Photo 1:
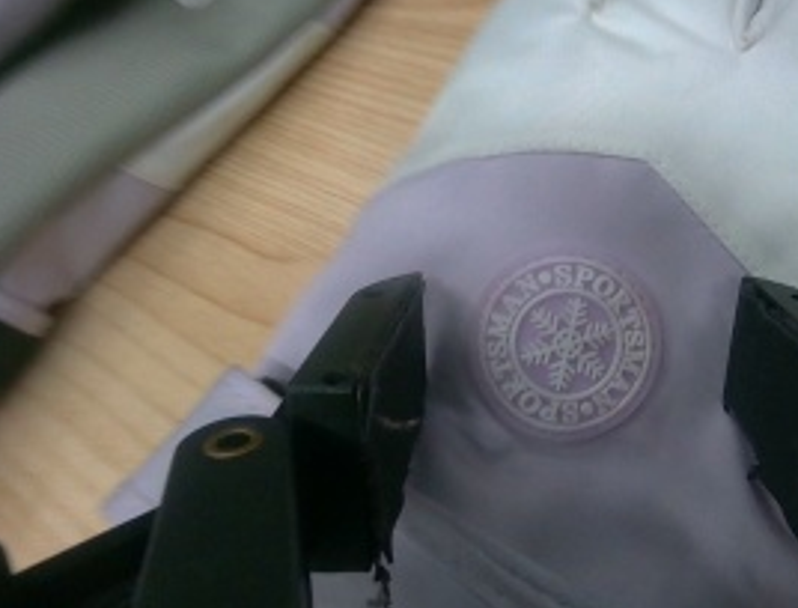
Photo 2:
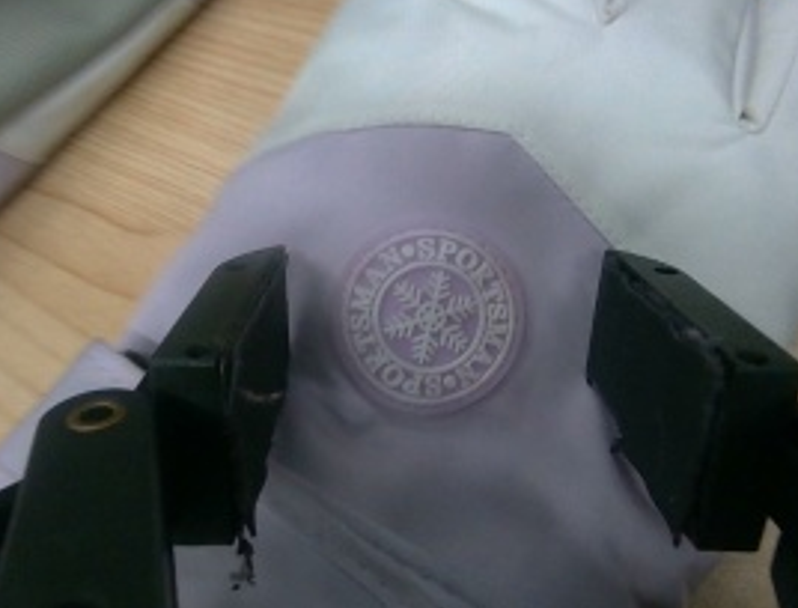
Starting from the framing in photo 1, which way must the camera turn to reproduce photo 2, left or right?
Right
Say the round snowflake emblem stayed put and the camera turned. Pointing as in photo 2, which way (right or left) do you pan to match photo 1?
Left
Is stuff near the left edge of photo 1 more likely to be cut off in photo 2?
Yes
